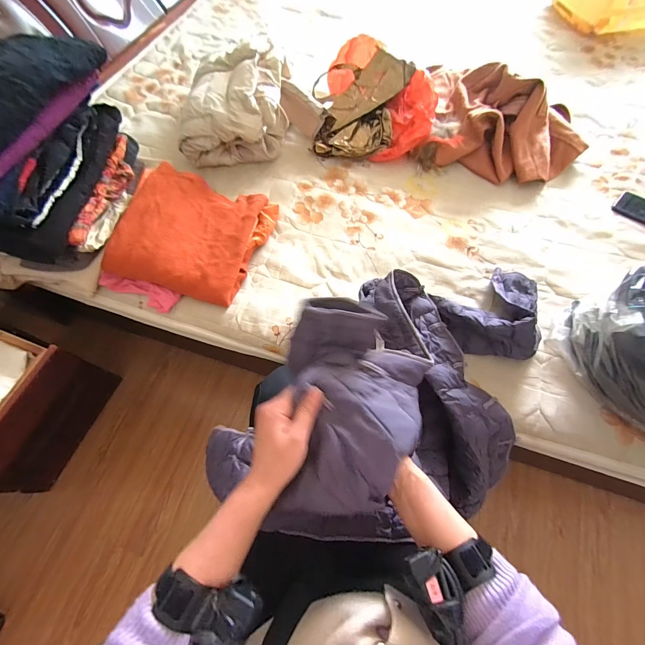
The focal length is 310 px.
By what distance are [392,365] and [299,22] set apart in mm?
1578

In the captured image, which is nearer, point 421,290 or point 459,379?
point 459,379

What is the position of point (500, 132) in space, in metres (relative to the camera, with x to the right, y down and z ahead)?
(0.441, -0.471, 0.776)

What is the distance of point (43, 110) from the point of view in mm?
540

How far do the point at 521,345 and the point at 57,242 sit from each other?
2.907 feet

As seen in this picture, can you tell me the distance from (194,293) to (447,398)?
1.771 feet

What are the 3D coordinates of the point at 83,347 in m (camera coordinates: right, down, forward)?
(-0.917, 0.098, 1.218)

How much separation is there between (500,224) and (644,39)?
103.5 centimetres

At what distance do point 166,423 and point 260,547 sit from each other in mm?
743

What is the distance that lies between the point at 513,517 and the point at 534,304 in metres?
0.64

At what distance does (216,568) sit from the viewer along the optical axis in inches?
11.74

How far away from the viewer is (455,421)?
516mm

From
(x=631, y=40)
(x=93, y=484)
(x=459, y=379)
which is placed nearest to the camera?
(x=459, y=379)

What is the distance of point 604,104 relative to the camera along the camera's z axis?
96.3cm

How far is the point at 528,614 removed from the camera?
0.29 meters

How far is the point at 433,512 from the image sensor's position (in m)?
0.36

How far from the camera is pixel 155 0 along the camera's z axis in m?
1.22

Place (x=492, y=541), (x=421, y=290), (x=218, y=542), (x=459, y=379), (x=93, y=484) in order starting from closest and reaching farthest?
(x=218, y=542), (x=459, y=379), (x=421, y=290), (x=492, y=541), (x=93, y=484)

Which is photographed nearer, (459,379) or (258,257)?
(459,379)

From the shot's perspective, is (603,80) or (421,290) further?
(603,80)

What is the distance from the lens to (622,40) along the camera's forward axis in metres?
1.08

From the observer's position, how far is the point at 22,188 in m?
0.56

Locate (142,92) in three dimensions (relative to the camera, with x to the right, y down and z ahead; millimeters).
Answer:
(-603, -773, 1075)
